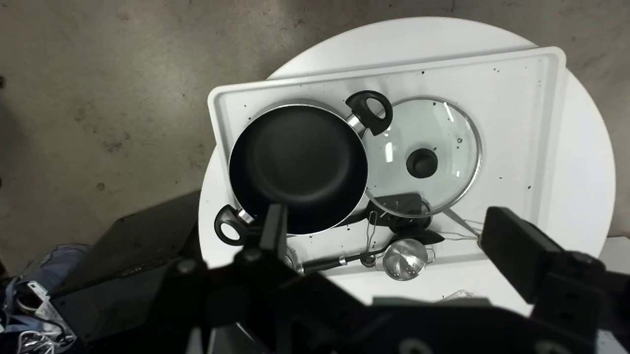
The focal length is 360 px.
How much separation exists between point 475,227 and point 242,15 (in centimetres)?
105.6

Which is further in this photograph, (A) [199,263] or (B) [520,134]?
(B) [520,134]

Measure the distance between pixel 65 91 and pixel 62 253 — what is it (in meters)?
0.73

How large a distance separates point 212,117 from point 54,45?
3.443 ft

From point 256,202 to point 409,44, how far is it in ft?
1.35

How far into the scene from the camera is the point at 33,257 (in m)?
1.64

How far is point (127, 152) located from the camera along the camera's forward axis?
4.844 feet

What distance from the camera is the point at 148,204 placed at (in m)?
1.57

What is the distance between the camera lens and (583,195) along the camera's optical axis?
78.2 centimetres

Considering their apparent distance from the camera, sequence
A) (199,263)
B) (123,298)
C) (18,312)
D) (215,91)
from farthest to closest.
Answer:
1. (18,312)
2. (123,298)
3. (215,91)
4. (199,263)

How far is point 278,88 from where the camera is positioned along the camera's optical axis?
26.78 inches

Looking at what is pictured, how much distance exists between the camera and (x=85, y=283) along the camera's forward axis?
1.19 meters

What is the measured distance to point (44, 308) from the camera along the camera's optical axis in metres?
1.38

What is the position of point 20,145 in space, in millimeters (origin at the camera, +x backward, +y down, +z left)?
(-1437, -128, 1167)

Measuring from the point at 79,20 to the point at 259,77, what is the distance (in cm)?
65.6

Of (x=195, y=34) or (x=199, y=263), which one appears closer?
(x=199, y=263)

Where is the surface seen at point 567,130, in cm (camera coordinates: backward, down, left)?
(-72.6, -9.5, -50.9)

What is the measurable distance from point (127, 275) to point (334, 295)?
1268 mm

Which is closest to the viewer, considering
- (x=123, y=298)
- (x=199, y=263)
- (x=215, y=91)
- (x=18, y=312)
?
(x=199, y=263)

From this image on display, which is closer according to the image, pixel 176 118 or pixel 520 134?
pixel 520 134

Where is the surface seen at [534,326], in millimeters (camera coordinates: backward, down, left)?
(-79, 33, -48)

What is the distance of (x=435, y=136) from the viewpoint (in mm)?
728

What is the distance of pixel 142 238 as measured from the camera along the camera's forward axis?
1.33 m
